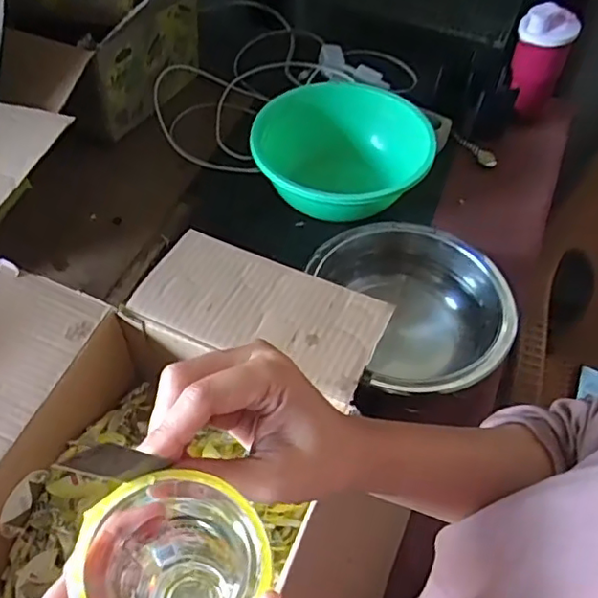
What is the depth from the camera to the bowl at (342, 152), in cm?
78.9
